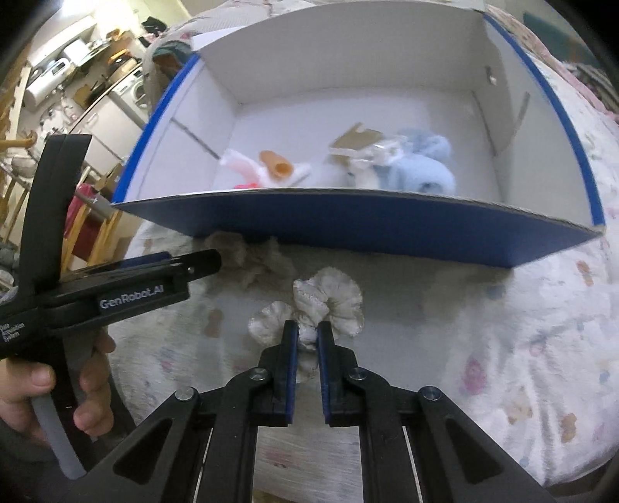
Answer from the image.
How far into the scene is the patterned white bedspread at (x=502, y=348), counting from the camera in centimetres? Roughly is fine. 12 cm
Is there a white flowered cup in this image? no
How far back from the lens is the cream fluffy scrunchie at (x=328, y=296) in centimetres? Roughly is fine. 13 cm
How far is the blue-and-white box at (x=348, y=228) from me, looking through this camera in centimetres? Roughly is fine. 13 cm
